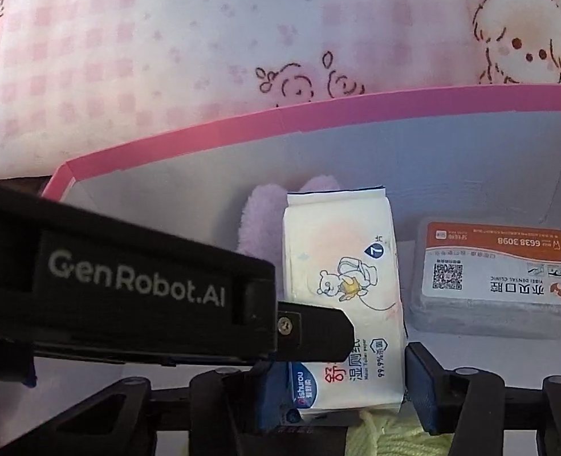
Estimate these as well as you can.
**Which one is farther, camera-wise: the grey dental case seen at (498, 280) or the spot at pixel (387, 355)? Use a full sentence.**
Comparing the grey dental case seen at (498, 280) with the spot at pixel (387, 355), the object at greater depth is the grey dental case seen at (498, 280).

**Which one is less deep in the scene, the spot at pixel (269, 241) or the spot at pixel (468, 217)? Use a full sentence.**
The spot at pixel (269, 241) and the spot at pixel (468, 217) differ in depth, and the closer of them is the spot at pixel (269, 241).

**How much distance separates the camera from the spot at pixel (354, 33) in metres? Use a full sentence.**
From where the picture was taken, the spot at pixel (354, 33) is about 0.264 meters away.

